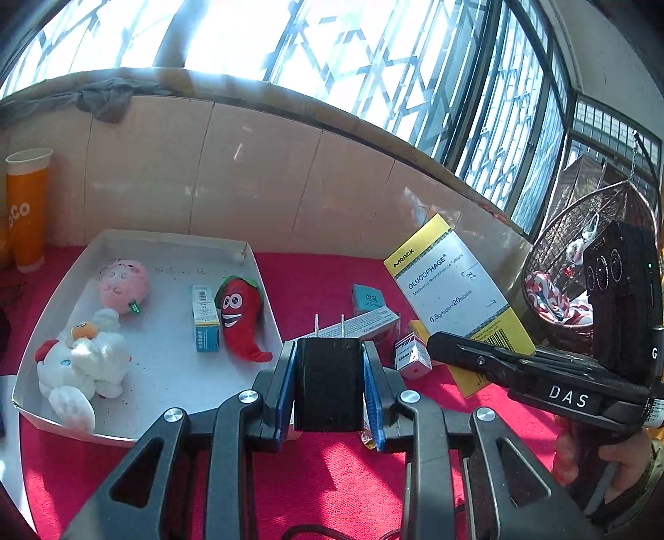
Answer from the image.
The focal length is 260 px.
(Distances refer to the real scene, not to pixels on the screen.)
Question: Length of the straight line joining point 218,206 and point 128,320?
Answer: 24.2 cm.

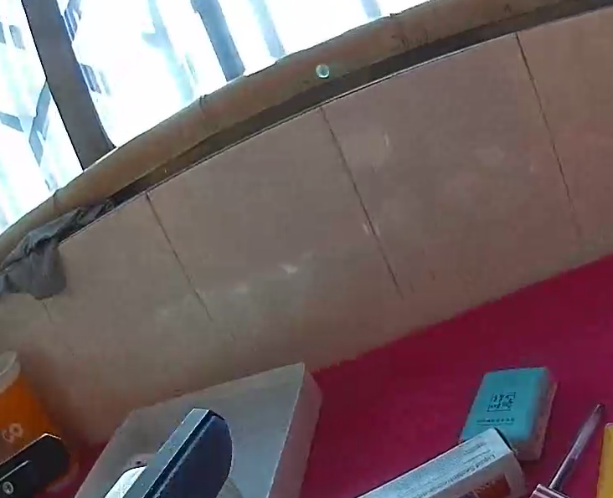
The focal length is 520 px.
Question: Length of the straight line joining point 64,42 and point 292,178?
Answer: 39.5 cm.

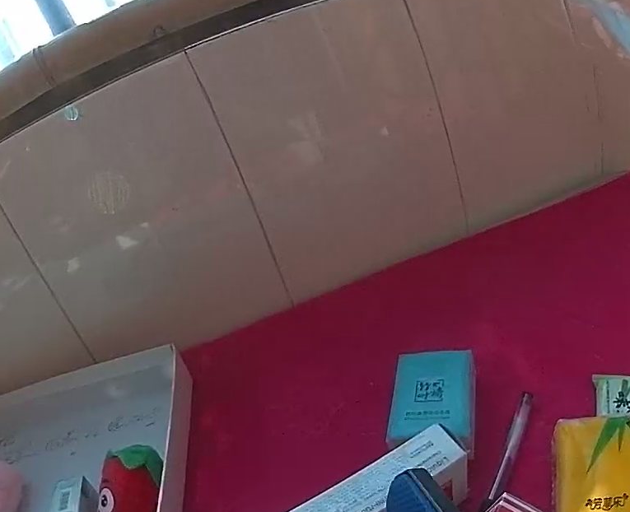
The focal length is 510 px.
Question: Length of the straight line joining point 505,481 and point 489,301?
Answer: 17.3 cm.

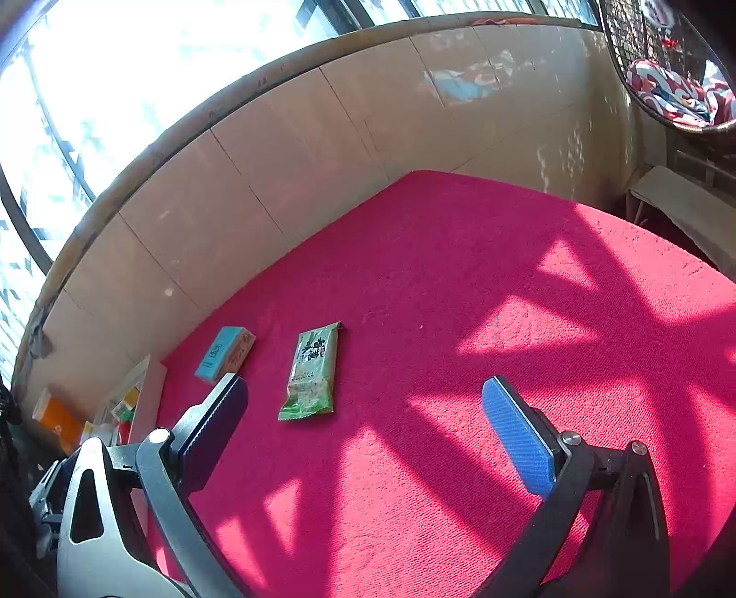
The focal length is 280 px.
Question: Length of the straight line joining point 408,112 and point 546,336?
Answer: 45.5 cm.

